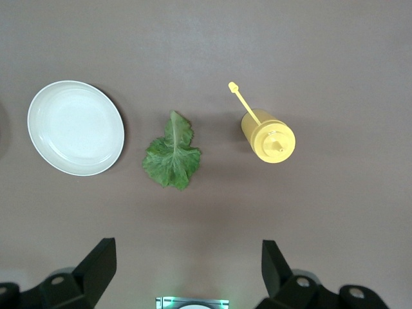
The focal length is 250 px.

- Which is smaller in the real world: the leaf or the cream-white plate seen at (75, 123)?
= leaf
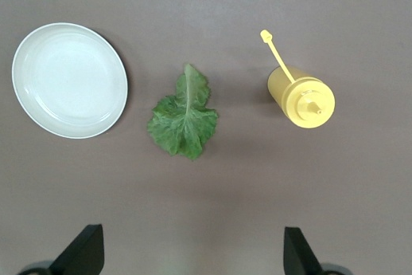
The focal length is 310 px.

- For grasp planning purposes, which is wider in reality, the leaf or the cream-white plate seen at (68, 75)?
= cream-white plate
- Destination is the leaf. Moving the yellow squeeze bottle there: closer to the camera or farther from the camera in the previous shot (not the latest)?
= farther
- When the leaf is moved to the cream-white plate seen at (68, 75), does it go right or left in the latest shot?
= left
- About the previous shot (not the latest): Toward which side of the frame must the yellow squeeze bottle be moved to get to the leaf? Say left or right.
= left
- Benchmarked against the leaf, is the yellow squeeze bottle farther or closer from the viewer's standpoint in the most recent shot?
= closer
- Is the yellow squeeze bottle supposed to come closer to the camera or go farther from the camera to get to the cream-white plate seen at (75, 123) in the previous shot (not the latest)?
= farther
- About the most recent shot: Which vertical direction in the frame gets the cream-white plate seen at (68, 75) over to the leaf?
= down
